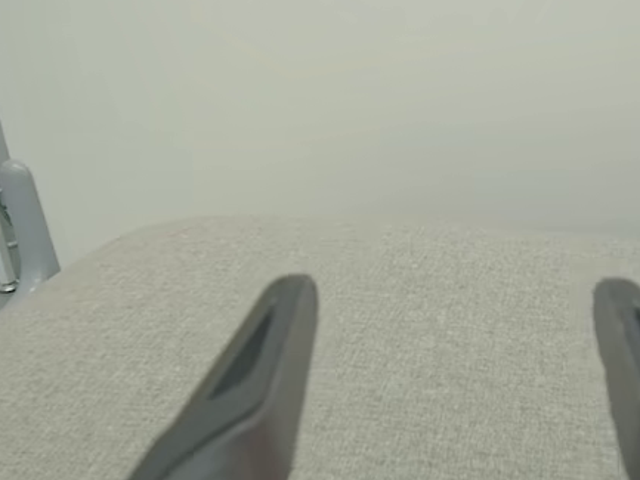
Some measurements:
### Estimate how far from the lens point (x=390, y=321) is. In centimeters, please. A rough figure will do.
35 centimeters

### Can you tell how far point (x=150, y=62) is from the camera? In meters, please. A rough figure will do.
0.81 meters

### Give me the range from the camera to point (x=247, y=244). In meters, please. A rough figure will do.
0.46 meters

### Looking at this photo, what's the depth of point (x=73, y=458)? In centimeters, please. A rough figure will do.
30 centimeters

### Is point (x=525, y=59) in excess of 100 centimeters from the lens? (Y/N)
N

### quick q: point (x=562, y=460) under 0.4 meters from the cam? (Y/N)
Y

